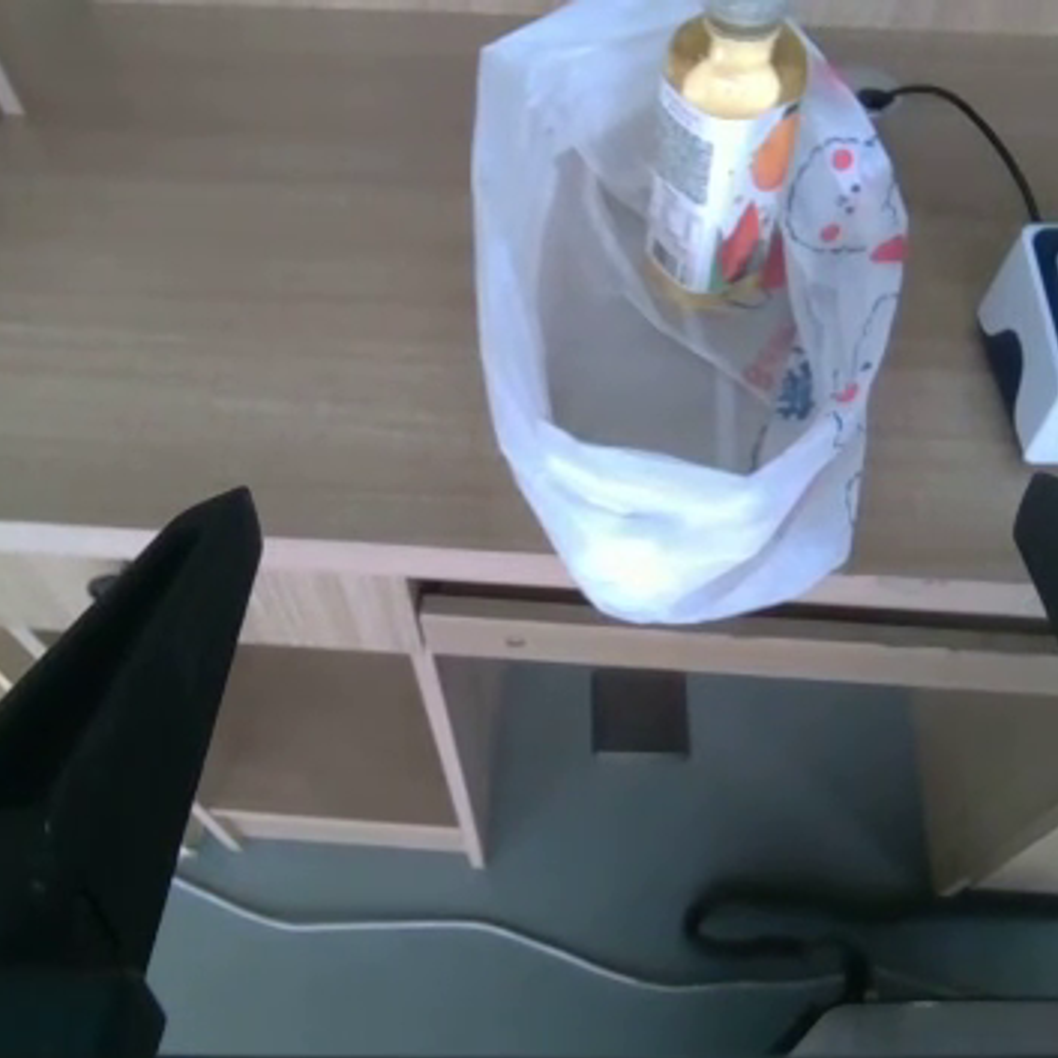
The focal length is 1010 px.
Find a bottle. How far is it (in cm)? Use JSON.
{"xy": [738, 58], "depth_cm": 45.0}
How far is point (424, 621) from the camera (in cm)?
57.4
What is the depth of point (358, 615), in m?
0.57
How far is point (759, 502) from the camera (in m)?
0.39
